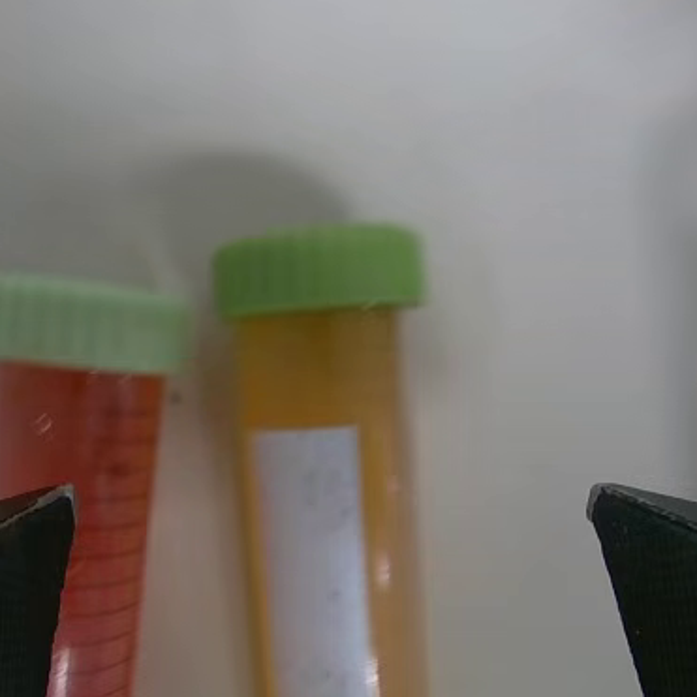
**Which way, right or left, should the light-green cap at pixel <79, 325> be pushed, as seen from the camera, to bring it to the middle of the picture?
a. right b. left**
a

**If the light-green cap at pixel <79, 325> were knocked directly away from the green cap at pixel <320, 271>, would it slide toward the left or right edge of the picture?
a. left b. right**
a

